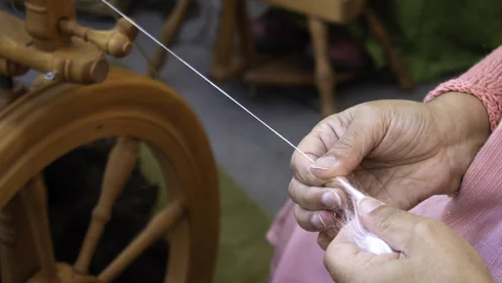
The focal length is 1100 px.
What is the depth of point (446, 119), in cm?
90.8
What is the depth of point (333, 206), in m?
0.843
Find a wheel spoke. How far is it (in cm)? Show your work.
Location: (108, 197)
Edges: (79, 272), (130, 138)
Apparent size = √((130 - 79)² + (272 - 138)²) = 143 px
Actual size ≈ 13.0 cm
Depth = focal length · actual size / apparent size = 1100 · 13.0 / 143 = 100.0 cm
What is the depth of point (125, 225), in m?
1.254
